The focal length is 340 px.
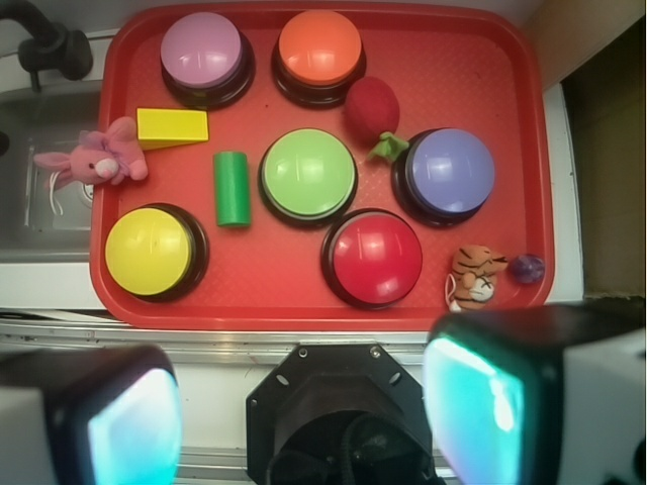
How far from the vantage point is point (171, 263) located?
266mm

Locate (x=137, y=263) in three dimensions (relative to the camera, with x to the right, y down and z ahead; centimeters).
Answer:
(-13.6, 1.3, 26.4)

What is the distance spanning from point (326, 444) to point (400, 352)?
4.67 inches

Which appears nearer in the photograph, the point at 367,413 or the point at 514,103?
the point at 367,413

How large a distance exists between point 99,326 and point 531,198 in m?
0.43

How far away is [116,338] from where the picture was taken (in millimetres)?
297

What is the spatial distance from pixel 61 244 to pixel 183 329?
0.486ft

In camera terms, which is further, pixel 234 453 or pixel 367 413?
pixel 234 453

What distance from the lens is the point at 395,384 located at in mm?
273

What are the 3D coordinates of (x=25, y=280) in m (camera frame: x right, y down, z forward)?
(-0.273, 0.032, 0.303)

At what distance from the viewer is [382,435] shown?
8.08 inches

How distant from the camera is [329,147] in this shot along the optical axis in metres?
0.28

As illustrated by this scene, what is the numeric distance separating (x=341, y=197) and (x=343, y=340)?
4.81 inches

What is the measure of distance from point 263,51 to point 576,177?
35.3 cm

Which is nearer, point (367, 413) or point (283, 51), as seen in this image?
point (367, 413)

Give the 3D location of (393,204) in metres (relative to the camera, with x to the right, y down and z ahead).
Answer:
(0.080, -0.040, 0.308)

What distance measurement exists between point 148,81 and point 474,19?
1.080 feet

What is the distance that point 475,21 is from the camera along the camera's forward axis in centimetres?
31.7

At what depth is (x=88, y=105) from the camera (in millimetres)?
312

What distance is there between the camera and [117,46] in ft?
0.99

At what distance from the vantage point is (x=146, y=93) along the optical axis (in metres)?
0.31
